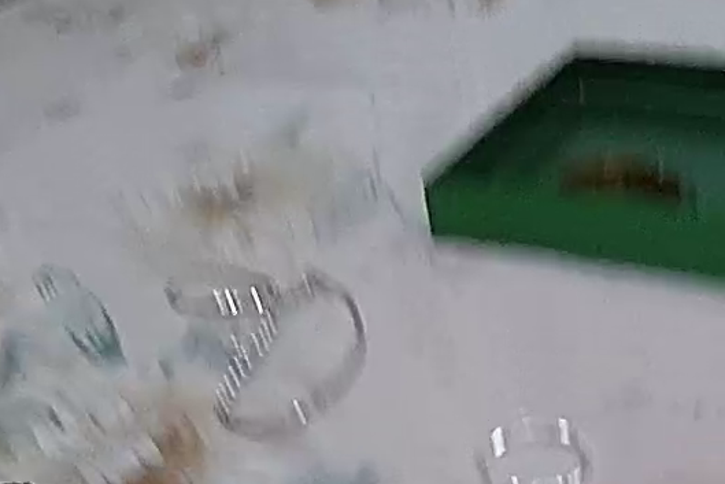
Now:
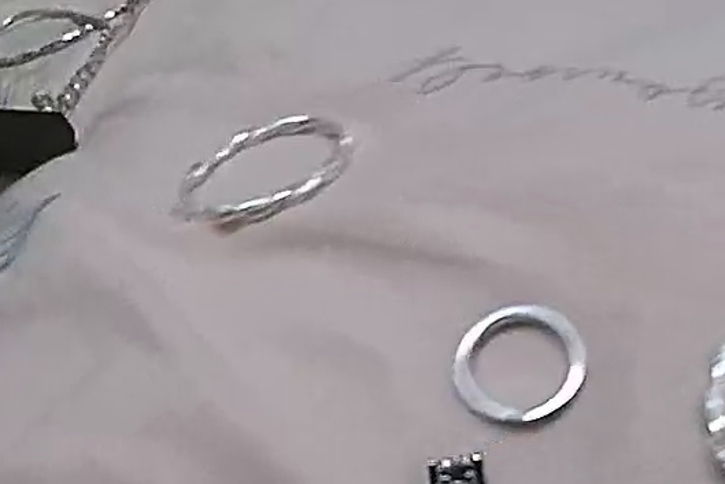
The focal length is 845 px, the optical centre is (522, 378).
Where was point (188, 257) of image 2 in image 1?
out of view
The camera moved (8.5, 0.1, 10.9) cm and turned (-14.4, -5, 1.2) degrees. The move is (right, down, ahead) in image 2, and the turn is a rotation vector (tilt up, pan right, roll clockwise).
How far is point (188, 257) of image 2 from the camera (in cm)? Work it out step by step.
Same point in image 1: out of view, so can't triangulate
Estimated depth ≈ 16.1 cm
